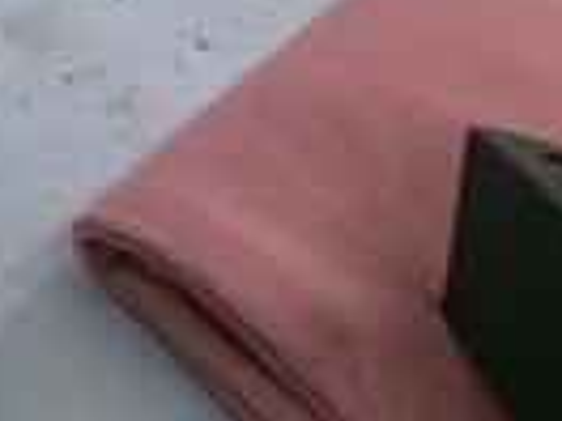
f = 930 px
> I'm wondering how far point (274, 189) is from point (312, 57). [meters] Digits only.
0.027
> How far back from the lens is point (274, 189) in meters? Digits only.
0.103
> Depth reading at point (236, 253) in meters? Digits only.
0.096
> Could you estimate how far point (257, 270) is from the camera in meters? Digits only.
0.096
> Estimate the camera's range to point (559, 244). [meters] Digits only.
0.086
